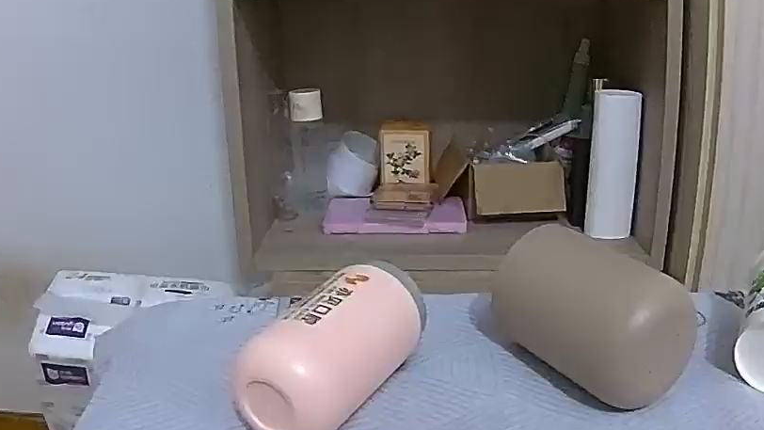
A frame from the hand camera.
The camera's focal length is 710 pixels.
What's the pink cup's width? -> About 60 millimeters
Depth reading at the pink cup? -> About 327 millimeters
